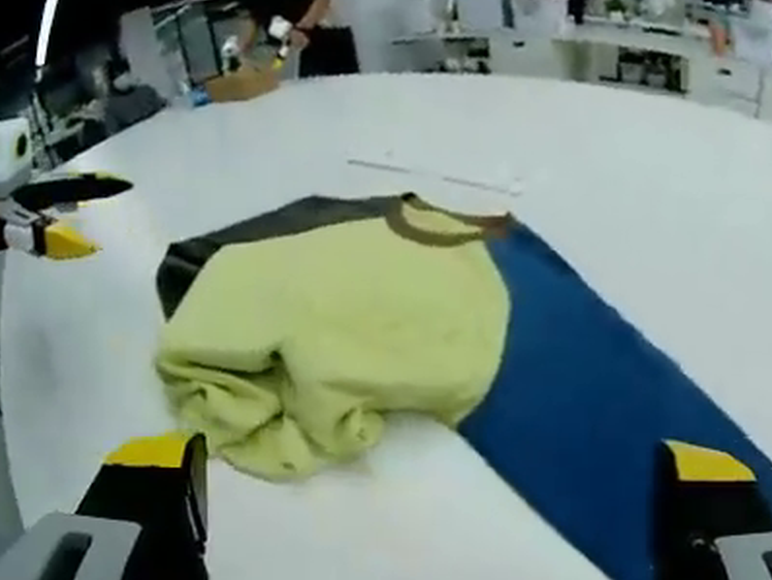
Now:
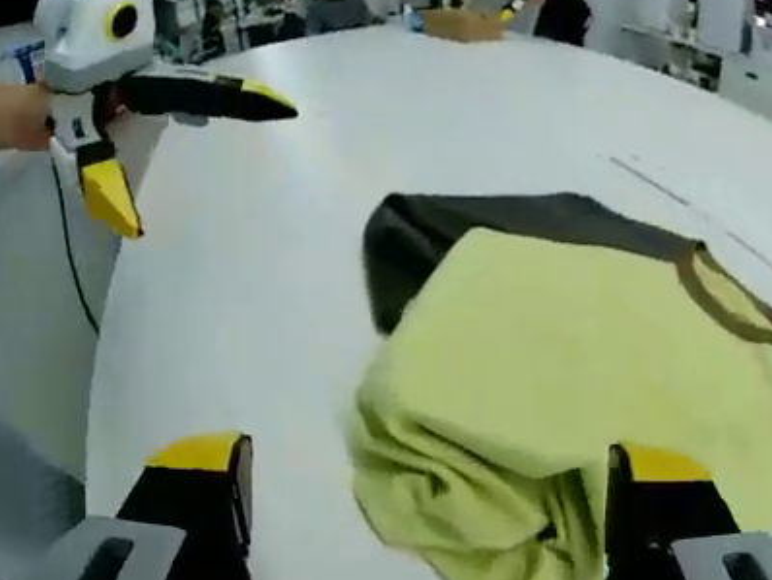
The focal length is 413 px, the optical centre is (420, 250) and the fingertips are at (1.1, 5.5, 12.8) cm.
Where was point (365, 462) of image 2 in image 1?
[173, 411]
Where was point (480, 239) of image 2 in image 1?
[226, 252]
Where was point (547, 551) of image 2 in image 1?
[285, 417]
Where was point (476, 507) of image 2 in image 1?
[232, 403]
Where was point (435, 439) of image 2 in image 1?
[198, 367]
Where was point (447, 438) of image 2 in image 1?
[206, 366]
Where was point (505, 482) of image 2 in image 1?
[246, 381]
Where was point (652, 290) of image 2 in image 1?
[365, 240]
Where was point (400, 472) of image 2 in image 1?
[186, 400]
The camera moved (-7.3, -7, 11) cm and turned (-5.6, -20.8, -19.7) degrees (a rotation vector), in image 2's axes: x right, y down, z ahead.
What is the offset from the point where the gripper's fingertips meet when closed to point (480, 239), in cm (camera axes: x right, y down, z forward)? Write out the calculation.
In image 1: (226, 252)
Lens distortion: too large to triangulate
Depth by eye ≈ 29.9 cm
Right of the camera = (x − centre x) × depth ÷ focal length = (480 − 420) × 29.9 ÷ 413 = 4.3 cm
Down from the camera = (y − centre y) × depth ÷ focal length = (239 − 250) × 29.9 ÷ 413 = -0.8 cm
From the fingertips = (right, down, depth) − fingertips = (4.3, -0.8, 29.9) − (1.1, 5.5, 12.8) = (3.2, -6.3, 17.1) cm
Between the fingers? no
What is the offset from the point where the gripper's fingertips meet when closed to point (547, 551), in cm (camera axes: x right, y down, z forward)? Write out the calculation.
In image 1: (285, 417)
Lens distortion: too large to triangulate
Depth by eye ≈ 13.4 cm
Right of the camera ≈ 5.4 cm
Down from the camera ≈ 12.7 cm
From the fingertips = (right, down, depth) − fingertips = (5.4, 12.7, 13.4) − (1.1, 5.5, 12.8) = (4.3, 7.2, 0.6) cm
Between the fingers? no
